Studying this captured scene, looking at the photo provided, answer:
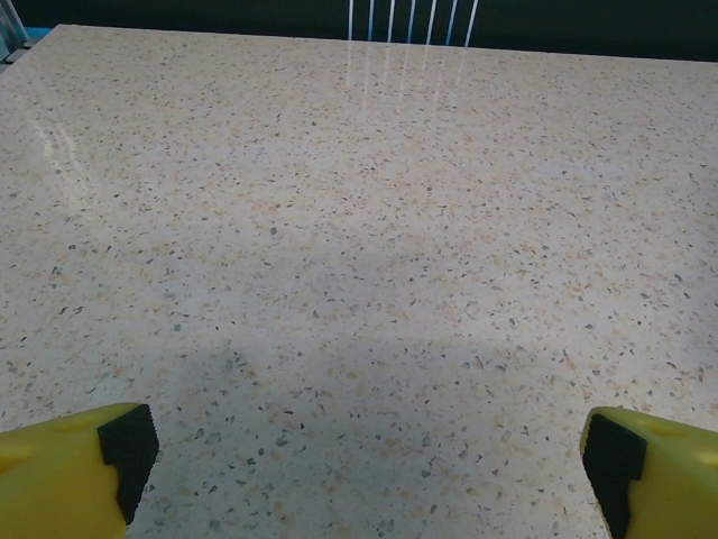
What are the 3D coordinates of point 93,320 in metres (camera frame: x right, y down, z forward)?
(-0.116, 0.023, 0.189)

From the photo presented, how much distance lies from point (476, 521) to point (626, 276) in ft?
0.485

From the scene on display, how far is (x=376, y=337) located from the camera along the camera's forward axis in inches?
7.53

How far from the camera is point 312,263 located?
217 millimetres

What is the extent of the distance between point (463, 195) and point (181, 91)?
22.0 cm

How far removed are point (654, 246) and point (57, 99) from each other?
395mm

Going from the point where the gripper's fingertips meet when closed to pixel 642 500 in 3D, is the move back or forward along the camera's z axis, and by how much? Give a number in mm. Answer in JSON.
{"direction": "back", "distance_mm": 19}

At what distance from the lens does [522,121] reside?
12.46 inches

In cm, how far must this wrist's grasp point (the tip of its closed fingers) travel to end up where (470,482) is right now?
8.3

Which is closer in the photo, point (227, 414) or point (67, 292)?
point (227, 414)

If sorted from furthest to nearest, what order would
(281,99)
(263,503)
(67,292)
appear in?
(281,99) → (67,292) → (263,503)

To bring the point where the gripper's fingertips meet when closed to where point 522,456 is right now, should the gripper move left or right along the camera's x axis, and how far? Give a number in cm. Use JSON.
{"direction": "right", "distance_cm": 5.9}

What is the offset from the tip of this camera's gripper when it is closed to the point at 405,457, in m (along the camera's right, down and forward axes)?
(0.016, 0.034, 0.065)

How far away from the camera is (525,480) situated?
155mm

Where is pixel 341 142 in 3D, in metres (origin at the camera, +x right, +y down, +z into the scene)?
(-0.011, -0.083, 0.286)

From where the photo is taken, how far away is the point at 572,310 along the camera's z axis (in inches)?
8.12

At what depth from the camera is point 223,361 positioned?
0.589 ft

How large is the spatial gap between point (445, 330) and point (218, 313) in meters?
0.102

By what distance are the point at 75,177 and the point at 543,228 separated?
10.55 inches

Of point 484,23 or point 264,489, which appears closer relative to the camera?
point 264,489

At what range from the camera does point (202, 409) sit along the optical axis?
0.545 ft

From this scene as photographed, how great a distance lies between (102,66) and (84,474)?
362 mm

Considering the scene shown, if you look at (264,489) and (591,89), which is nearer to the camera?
(264,489)

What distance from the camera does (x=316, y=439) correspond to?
16.1 centimetres

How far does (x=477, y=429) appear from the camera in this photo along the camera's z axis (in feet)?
0.547

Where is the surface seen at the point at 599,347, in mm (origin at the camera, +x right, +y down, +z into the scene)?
(108, 35, 194)

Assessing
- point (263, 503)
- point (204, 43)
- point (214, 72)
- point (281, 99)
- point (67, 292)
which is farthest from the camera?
point (204, 43)
